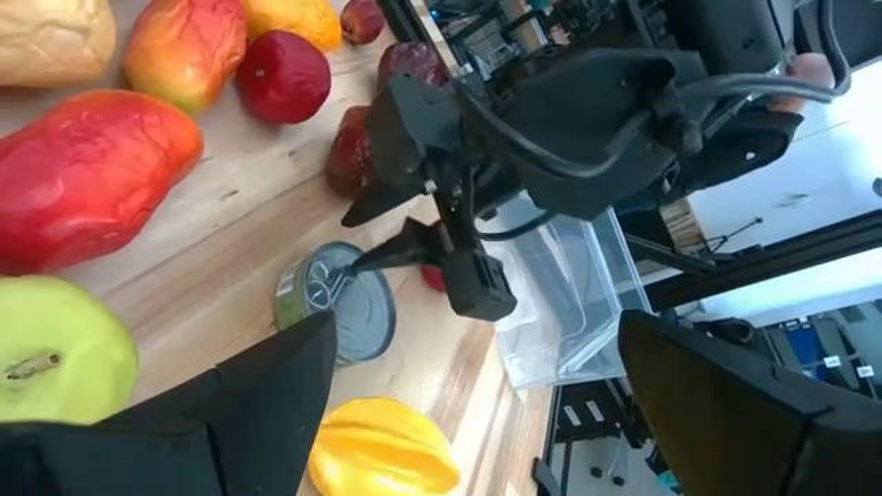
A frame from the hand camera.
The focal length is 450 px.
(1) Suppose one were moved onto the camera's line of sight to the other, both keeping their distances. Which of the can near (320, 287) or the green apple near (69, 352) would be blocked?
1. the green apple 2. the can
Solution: 2
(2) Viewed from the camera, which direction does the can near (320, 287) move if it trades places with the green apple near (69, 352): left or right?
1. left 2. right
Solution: 1
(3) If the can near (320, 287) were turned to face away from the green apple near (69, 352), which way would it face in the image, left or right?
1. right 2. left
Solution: 1
